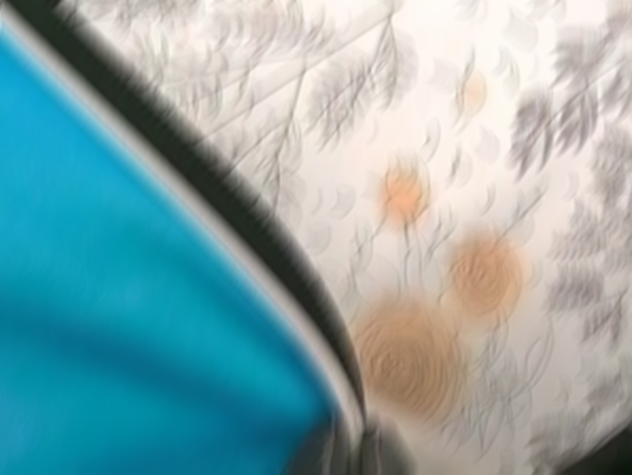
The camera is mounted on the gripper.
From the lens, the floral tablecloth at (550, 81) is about 11.9 inches away.
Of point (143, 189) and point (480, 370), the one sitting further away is point (480, 370).
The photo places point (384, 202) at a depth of 10.4 inches.
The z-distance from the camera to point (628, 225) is 11.8 inches.
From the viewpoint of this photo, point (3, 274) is 5.6 inches away.
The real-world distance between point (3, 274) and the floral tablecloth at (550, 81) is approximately 8.6 inches.
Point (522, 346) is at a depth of 10.6 inches.
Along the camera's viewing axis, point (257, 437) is 5.5 inches out.
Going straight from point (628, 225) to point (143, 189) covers 8.3 inches.
